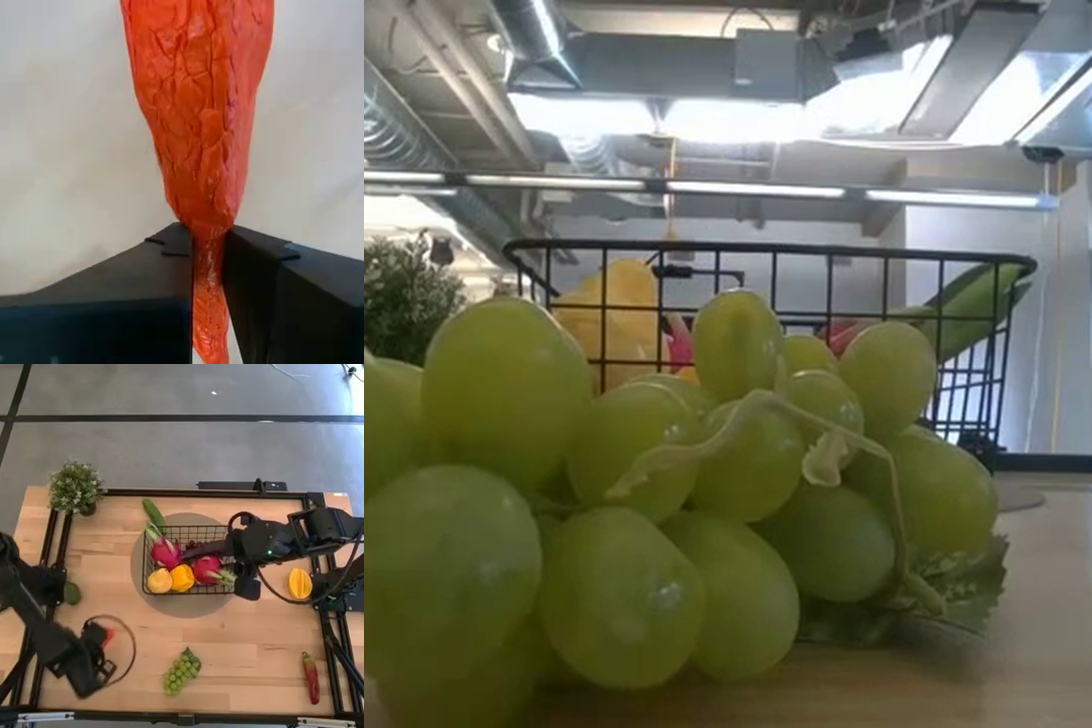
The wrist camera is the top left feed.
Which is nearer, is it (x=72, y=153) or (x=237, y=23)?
(x=237, y=23)

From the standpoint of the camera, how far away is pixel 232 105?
0.253ft

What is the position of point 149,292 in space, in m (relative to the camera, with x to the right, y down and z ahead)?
(-0.005, 0.015, 0.045)

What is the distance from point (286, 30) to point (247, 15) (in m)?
0.084

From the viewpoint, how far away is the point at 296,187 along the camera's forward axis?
169 mm

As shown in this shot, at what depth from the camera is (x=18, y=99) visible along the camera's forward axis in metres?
0.142

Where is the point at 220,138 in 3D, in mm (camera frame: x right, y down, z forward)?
(9, -11, 80)

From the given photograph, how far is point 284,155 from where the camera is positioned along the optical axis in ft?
0.533

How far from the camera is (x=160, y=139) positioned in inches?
3.32

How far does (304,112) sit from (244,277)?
105 millimetres

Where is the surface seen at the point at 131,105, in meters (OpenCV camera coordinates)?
(-0.023, -0.034, 0.147)

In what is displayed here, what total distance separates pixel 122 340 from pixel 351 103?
158 mm

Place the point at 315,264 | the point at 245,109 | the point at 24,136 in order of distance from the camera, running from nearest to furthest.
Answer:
the point at 315,264
the point at 245,109
the point at 24,136

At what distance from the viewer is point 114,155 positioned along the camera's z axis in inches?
5.98

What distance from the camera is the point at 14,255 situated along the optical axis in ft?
0.524

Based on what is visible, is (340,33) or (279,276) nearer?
(279,276)

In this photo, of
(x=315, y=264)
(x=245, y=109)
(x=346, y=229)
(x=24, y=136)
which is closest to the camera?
(x=315, y=264)

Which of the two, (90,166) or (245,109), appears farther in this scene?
(90,166)

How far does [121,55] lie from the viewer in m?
0.142

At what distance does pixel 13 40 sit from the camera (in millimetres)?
137

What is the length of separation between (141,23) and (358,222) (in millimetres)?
160

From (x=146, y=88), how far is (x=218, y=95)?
0.018 metres

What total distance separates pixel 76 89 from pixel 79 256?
81mm
